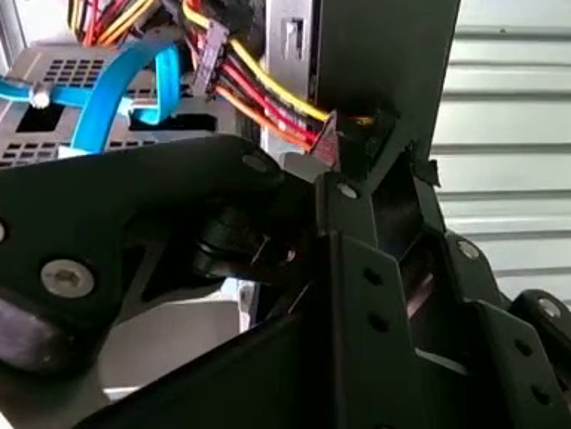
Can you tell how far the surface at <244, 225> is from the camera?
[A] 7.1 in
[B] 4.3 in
[B]
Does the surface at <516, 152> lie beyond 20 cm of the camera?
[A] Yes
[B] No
[A]
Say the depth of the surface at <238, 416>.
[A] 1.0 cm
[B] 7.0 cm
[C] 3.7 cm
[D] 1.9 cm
[B]
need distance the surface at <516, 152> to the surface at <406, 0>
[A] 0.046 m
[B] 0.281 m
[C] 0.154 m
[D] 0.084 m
[B]
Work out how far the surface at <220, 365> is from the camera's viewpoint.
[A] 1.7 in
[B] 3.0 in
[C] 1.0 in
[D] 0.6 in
[B]
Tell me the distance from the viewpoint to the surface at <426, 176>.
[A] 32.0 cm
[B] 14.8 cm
[B]
